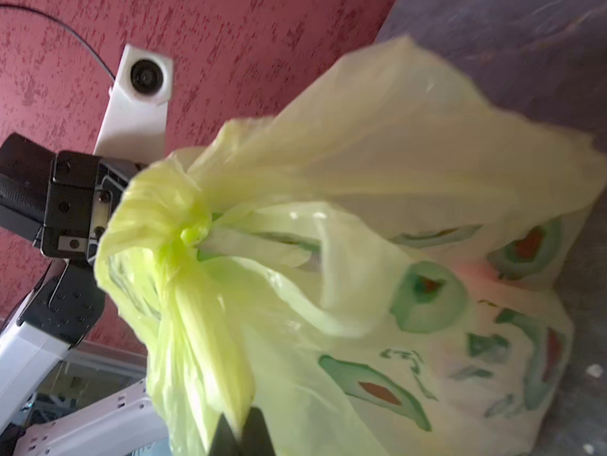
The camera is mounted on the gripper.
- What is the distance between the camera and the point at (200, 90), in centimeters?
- 58.1 cm.
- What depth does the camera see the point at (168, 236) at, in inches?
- 4.4 in.
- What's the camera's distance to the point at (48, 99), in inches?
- 19.5 in.
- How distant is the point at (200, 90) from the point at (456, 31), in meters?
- 0.363 m.
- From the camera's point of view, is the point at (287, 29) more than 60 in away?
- No.
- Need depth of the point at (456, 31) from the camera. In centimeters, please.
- 47.5 cm.
